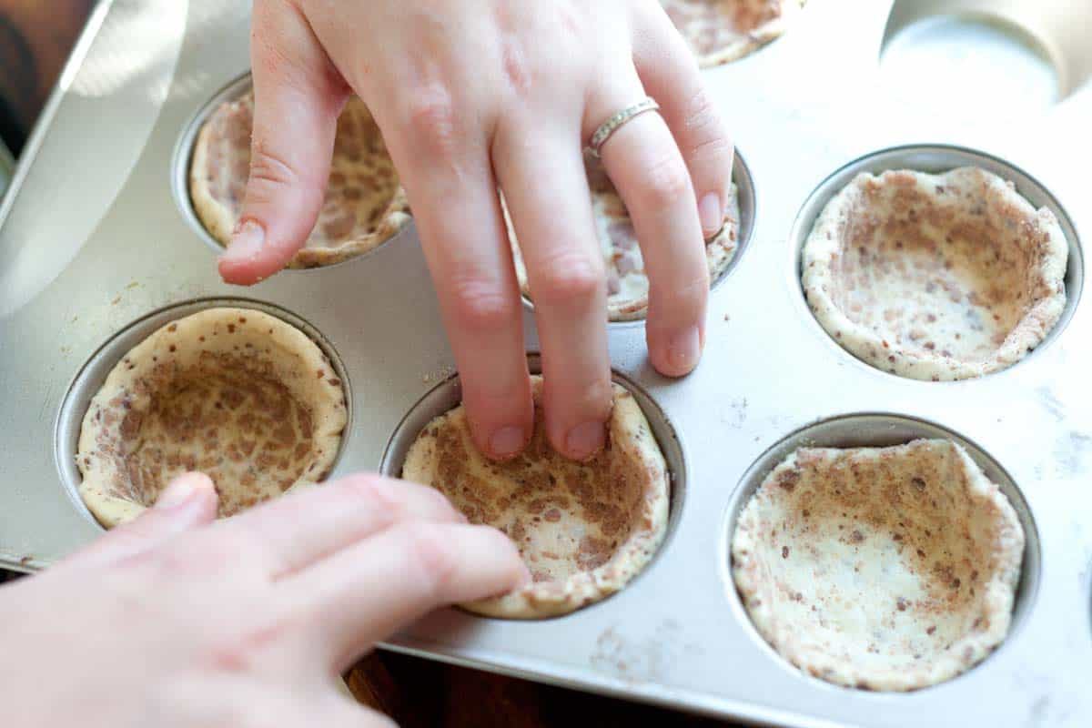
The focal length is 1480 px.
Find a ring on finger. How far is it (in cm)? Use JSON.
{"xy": [619, 124], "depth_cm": 32.4}
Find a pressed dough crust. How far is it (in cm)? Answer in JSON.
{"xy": [880, 562], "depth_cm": 34.4}
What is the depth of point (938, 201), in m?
0.385
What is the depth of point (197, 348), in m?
0.376
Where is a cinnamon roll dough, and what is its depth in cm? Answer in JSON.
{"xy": [212, 415], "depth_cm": 38.6}
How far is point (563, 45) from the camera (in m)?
0.327
